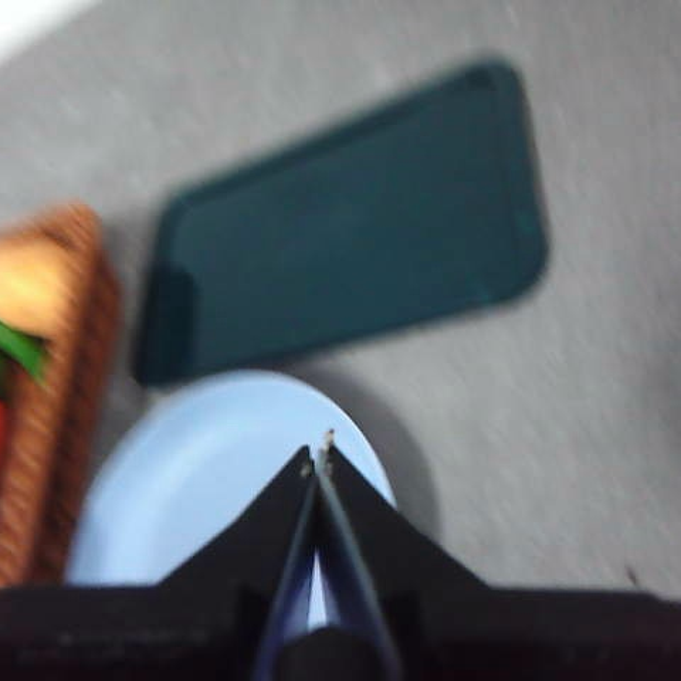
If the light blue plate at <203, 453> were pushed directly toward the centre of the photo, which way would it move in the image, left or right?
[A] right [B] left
A
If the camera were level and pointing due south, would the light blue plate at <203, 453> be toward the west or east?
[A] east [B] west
A
